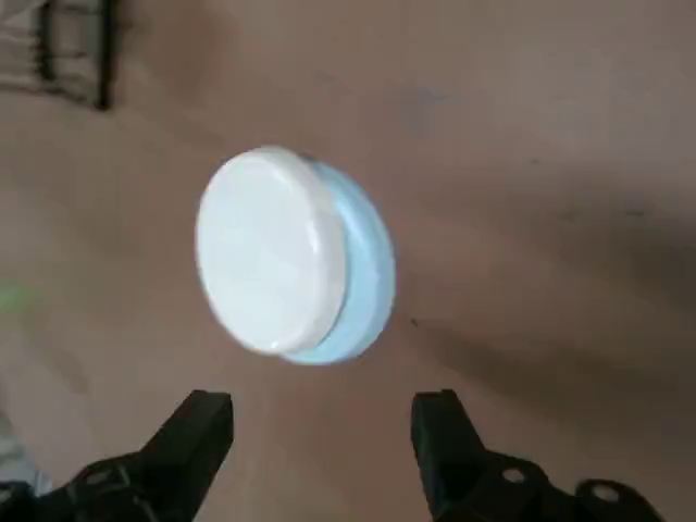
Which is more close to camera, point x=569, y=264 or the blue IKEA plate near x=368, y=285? point x=569, y=264
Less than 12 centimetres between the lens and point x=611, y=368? nope
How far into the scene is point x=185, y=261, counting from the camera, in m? 0.46 metres
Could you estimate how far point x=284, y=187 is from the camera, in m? 0.29 metres
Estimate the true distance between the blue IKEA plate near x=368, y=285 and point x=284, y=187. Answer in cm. 9 centimetres
